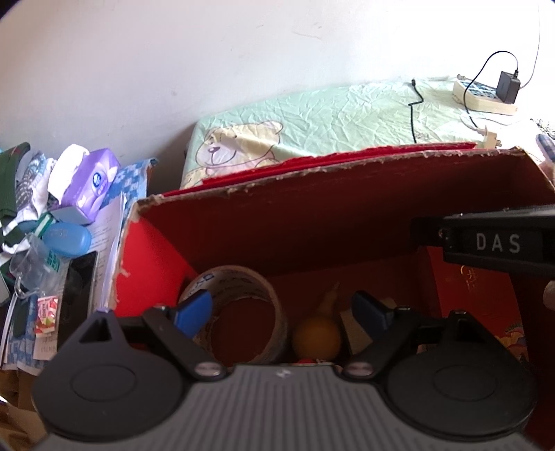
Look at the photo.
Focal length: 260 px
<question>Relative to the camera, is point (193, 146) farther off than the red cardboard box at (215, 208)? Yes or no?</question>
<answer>yes</answer>
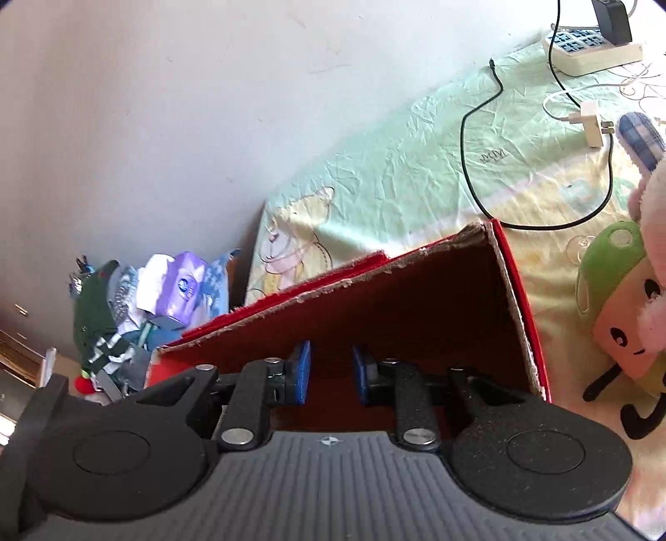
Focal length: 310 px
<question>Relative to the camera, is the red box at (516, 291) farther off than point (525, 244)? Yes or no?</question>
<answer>no</answer>
